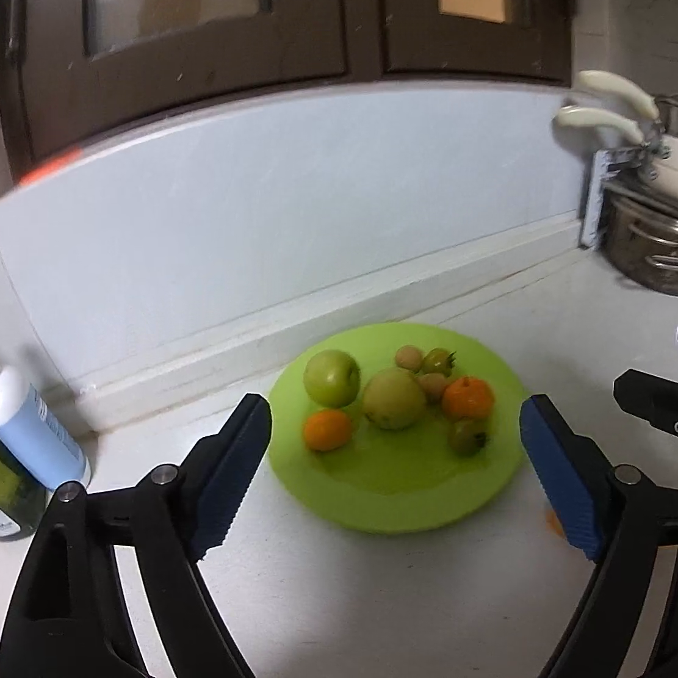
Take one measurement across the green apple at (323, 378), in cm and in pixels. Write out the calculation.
Actual size ≈ 4.9 cm
Edges: (302, 378), (360, 378)
Size in pixels = 360 - 302 = 58 px
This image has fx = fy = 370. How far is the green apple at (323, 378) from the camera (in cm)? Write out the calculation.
Depth = focal length * actual size / size in pixels = 370 * 4.9 / 58 = 31.3 cm
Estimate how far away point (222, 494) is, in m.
0.076
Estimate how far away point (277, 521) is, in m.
0.232
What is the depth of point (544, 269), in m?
0.515
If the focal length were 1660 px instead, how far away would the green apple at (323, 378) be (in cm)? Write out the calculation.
Depth = focal length * actual size / size in pixels = 1660 * 4.9 / 58 = 140.2 cm
